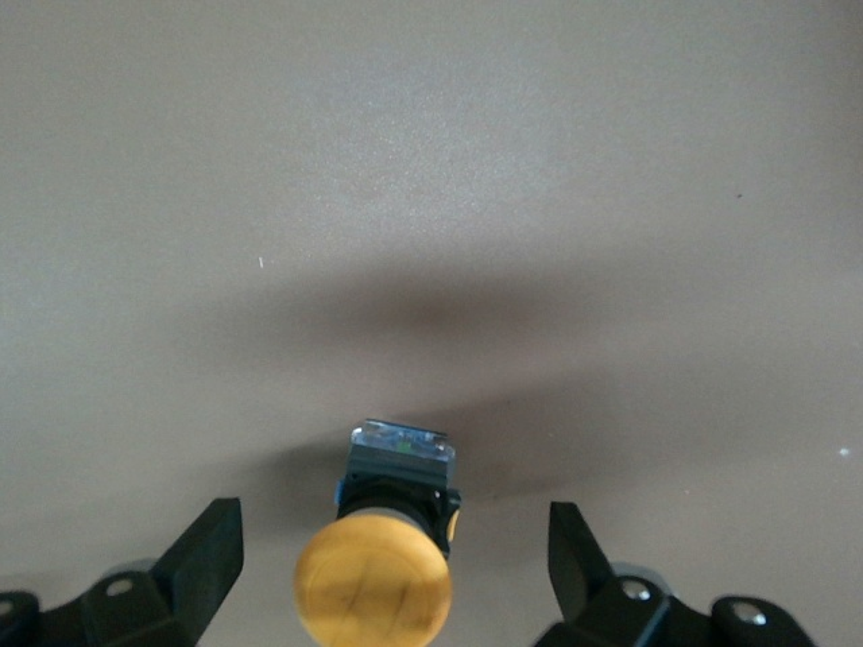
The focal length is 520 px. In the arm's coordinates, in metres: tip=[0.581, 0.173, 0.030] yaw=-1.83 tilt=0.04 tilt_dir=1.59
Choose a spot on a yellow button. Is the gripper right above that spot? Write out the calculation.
Yellow button: at (372, 581)
Where the gripper would land: (400, 515)
Offset right in the image ≈ -0.002 m
Offset up in the image ≈ 0.005 m, ignoring height (the point only appears below the landing spot because of the viewpoint)
Image right, in the arm's axes = (cos(yaw), sin(yaw)) = (cos(-1.83), sin(-1.83)) = (-0.256, -0.967)
Image up, in the arm's axes = (-sin(yaw), cos(yaw)) = (0.967, -0.256)
Move = offset right × image right + offset up × image up = -0.002 × (-0.256, -0.967) + 0.005 × (0.967, -0.256) = (0.005, 0.001) m
New position = tip + move = (0.581, 0.173) + (0.005, 0.001) = (0.586, 0.174) m
Distance to move = √(0.005² + 0.001²) = 0.005 m
Lined up (within 0.02 m)? 0.005 < 0.02, so yes
